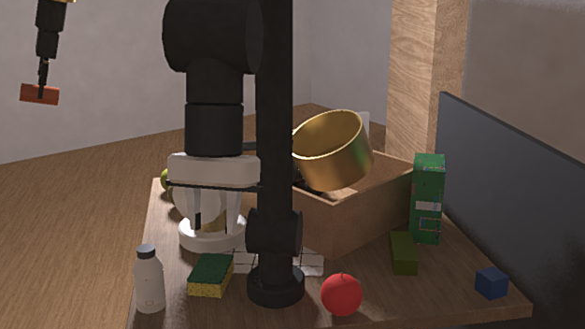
The photo places the sponge located at x=210, y=275 at a depth of 97.0 cm.
The estimated distance from the sponge located at x=210, y=275 to the cube located at x=492, y=283 is 48.3 cm.
The bottle located at x=149, y=280 has a depth from the camera of 90.6 cm.
Going straight from the spot at pixel x=284, y=88 to the bottle located at x=149, y=280 covers 38.5 cm.
In the comparison between the cube located at x=492, y=283 and the cylinder located at x=33, y=93, the closer to the camera is the cube.
